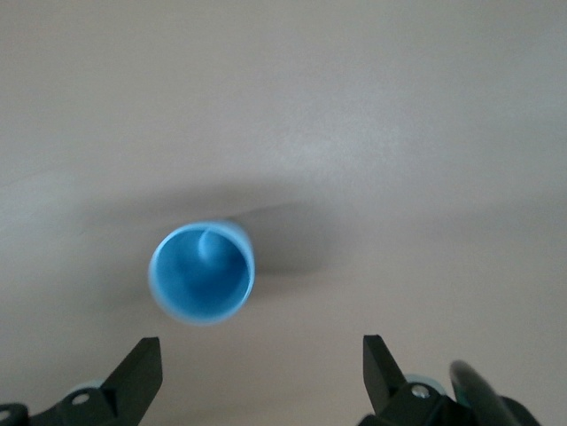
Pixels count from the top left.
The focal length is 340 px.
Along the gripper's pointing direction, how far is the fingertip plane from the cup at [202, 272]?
164 millimetres
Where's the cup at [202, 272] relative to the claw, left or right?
Left
